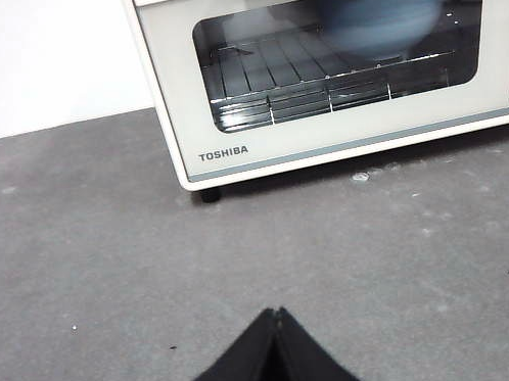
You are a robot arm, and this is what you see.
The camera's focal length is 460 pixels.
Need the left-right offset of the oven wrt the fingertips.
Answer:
Right 2.4 inches.
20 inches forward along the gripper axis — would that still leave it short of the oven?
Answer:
Nope.
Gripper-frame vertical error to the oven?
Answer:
Up 2.2 inches.
